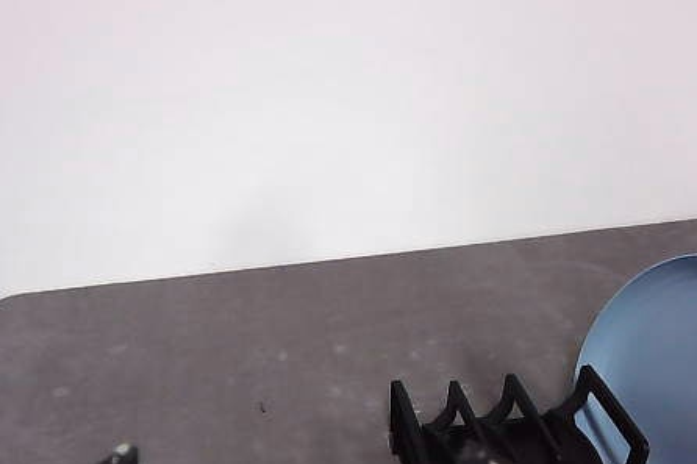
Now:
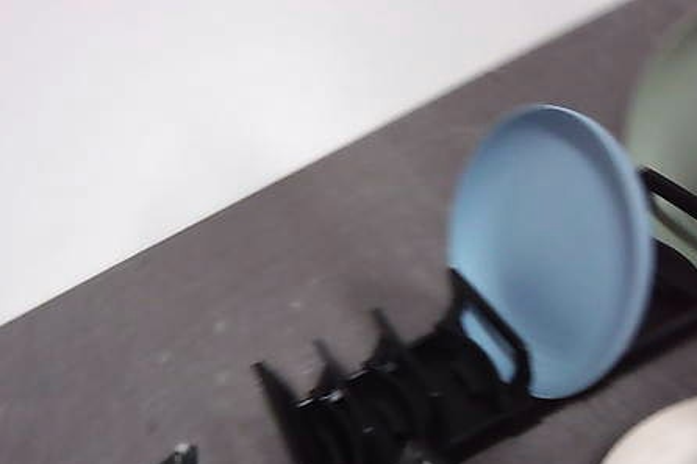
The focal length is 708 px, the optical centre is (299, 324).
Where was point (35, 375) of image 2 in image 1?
[158, 330]
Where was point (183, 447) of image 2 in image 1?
[289, 433]
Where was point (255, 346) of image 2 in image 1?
[370, 375]
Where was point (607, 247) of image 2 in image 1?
out of view
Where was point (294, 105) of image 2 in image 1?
[455, 194]
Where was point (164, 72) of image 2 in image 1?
[368, 127]
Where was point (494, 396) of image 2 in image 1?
out of view
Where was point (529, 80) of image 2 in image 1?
[657, 249]
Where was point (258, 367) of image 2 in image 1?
[397, 385]
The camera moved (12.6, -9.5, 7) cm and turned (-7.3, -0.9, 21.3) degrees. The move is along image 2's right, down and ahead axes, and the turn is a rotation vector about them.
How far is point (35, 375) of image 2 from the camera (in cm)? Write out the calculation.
Match in image 1: (158, 330)
Lens distortion: small
With the camera's turn undone = (158, 330) rotated by (7.3, 0.9, -21.3) degrees = (164, 291)
Shift in x = 164 − 35 = 129 px
Pixels from centre = 164 − 299 = -135 px
Depth = (focal length × move right − pixels from centre × move ahead) / shift = (708 × 12.6 − (-135) × 7) / 129 = (8920.8 − (-945)) / 129 = 9865.8 / 129 = 76.5 cm
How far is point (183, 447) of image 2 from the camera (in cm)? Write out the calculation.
Match in image 1: (289, 433)
Lens distortion: small
With the camera's turn undone = (289, 433) rotated by (7.3, 0.9, -21.3) degrees = (323, 338)
Shift in x = 323 − 183 = 140 px
Pixels from centre = 323 − 299 = 24 px
Depth = (focal length × move right − pixels from centre × move ahead) / shift = (708 × 12.6 − 24 × 7) / 140 = (8920.8 − 168) / 140 = 8752.8 / 140 = 62.5 cm
